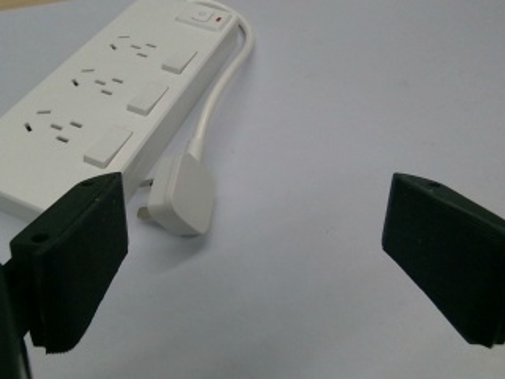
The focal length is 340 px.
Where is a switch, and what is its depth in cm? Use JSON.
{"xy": [104, 149], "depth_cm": 18.7}
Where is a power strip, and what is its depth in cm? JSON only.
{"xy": [92, 125], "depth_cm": 20.0}
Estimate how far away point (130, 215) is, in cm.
19.5
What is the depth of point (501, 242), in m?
0.07
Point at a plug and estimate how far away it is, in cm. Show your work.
Location: (180, 201)
Edges: (169, 230), (197, 161)
Size in pixels = √((197 − 169)² + (230 − 161)²) = 74 px
True size ≈ 3.9 cm
Depth = focal length × true size / size in pixels = 340 × 3.9 / 74 = 17.9 cm
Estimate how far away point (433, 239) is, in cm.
8.5
